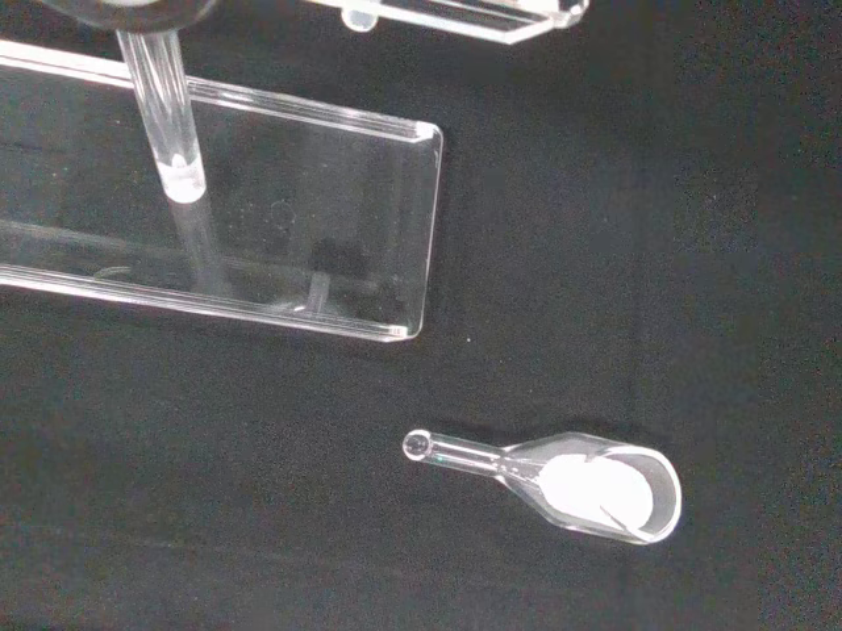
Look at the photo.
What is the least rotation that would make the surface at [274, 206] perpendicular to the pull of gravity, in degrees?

0

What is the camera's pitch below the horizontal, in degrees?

70

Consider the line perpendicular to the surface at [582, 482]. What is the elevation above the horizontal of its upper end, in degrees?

76

